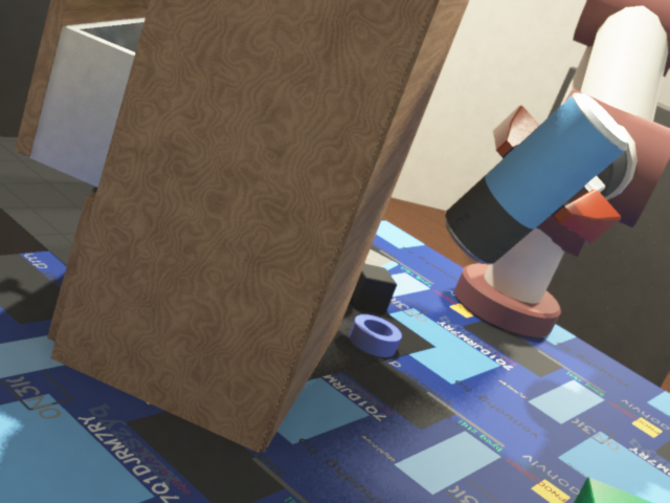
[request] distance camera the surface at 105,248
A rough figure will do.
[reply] Approx. 27 inches.
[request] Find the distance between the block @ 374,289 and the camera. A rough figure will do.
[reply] Approx. 40 inches.
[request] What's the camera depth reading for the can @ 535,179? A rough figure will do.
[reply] Approx. 25 inches.
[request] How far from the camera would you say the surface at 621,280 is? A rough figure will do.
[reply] Approx. 86 inches.
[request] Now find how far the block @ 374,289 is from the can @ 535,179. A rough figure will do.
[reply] Approx. 16 inches.
